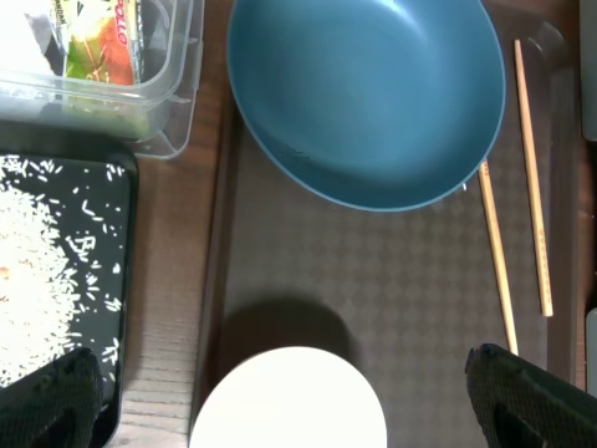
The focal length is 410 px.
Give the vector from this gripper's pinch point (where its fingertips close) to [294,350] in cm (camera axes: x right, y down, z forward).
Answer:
(0.2, 4.3, 15.2)

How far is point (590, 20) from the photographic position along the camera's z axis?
382 millimetres

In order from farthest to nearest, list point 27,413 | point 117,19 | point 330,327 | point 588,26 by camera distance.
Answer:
point 588,26, point 330,327, point 117,19, point 27,413

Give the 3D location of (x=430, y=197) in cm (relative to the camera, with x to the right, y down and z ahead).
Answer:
(8.9, -1.8, 27.8)

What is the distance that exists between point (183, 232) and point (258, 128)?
8.7cm

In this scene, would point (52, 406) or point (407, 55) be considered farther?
point (407, 55)

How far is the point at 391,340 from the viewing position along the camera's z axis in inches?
12.15

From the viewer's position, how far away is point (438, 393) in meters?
0.315

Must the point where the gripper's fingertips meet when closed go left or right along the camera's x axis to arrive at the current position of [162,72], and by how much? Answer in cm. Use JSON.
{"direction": "left", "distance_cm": 5.8}

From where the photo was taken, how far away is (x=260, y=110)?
0.939 feet

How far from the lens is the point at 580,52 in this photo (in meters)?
0.386

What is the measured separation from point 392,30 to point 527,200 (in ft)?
0.601

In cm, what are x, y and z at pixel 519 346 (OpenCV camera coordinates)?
(18.0, 10.0, 33.6)

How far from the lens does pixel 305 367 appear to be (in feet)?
0.860

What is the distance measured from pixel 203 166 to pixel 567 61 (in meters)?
0.335

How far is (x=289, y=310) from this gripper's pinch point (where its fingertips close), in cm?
19.7

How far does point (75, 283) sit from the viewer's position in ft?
0.835

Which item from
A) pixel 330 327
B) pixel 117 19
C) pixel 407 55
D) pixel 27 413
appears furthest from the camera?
pixel 407 55

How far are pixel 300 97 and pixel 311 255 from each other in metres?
0.119

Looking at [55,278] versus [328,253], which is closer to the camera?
[55,278]

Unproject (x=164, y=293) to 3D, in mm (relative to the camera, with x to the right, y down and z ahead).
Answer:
(-91, 47, 271)

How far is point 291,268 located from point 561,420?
9.10 inches

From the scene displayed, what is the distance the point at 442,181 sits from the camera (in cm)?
29.0

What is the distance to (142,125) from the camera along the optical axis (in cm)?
24.3

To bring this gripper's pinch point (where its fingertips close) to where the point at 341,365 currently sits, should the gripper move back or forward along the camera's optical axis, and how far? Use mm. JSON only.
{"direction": "forward", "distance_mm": 157}

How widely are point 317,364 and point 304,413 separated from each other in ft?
0.156
